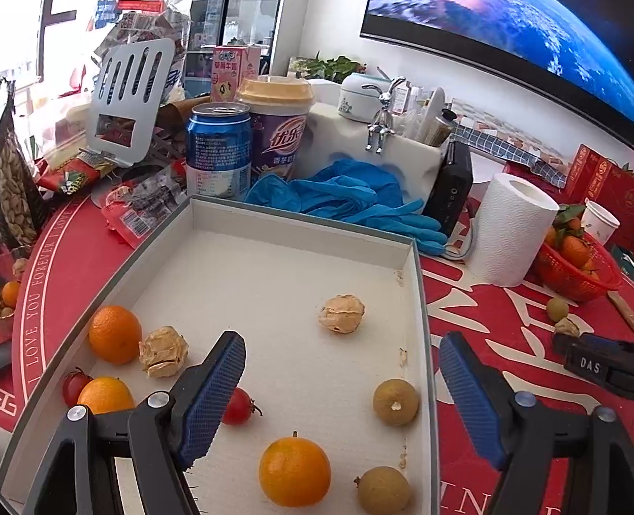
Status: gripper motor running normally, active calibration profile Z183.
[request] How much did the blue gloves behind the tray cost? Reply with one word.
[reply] Unknown
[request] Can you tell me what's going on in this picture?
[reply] Dark gripper fingers reach over a pale tray holding oranges, small red fruits and brown round items, on a cluttered table with a red cover and a large screen on the wall behind.
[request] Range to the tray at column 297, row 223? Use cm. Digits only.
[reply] 26.7
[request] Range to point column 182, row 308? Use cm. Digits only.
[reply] 21.0
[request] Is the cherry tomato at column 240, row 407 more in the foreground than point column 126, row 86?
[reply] yes
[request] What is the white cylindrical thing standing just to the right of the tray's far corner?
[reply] It is a roll of paper towels.
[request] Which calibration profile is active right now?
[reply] The active calibration profile is Z183.
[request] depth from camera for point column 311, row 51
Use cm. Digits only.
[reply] 177.6
